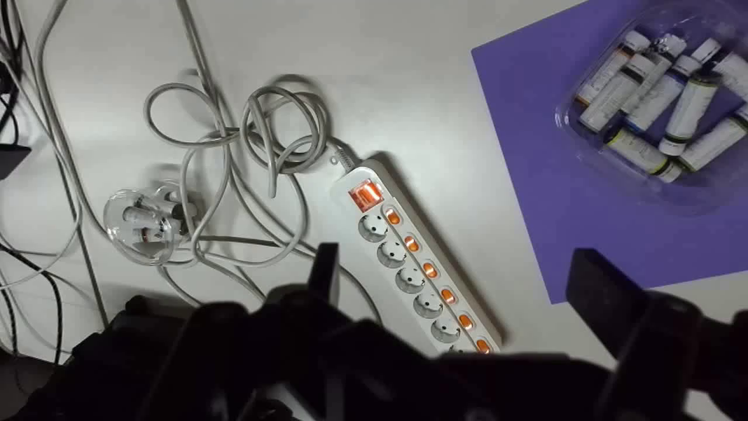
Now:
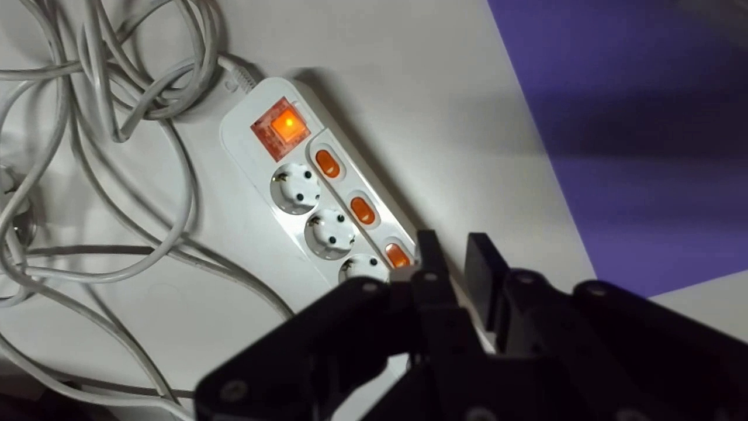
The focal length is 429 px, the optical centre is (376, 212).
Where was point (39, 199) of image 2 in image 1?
[203, 207]
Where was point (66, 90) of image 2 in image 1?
[228, 150]
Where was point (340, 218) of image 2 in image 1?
[397, 244]
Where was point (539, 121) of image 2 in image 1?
[519, 197]
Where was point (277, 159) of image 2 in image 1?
[362, 211]
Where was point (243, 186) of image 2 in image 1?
[337, 214]
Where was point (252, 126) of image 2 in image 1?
[349, 191]
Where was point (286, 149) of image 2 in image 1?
[369, 206]
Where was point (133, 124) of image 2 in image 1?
[275, 180]
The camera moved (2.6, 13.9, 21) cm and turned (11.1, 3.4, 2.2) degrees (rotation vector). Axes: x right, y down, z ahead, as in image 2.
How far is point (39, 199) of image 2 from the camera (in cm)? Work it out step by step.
Match in image 1: (203, 207)
Lens distortion: small
Corrected for the turn = (203, 207) rotated by (-11.1, -3.4, -2.2) degrees = (171, 300)
Shift in x = 171 - 39 = 132 px
Pixels from centre = 171 - 376 = -205 px
Depth = (focal length * move right - pixels from centre * move ahead) / shift = (429 * 2.6 - (-205) * 21) / 132 = (1115.4 - (-4305)) / 132 = 5420.4 / 132 = 41.1 cm
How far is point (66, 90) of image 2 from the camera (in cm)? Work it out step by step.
Match in image 1: (228, 150)
Lens distortion: small
Corrected for the turn = (228, 150) rotated by (-11.1, -3.4, -2.2) degrees = (199, 239)
Shift in y = 239 - 90 = 149 px
Pixels from centre = 239 - 212 = 27 px
Depth = (focal length * move down - pixels from centre * move ahead) / shift = (429 * 13.9 - 27 * 21) / 149 = (5963.1 - 567) / 149 = 5396.1 / 149 = 36.2 cm
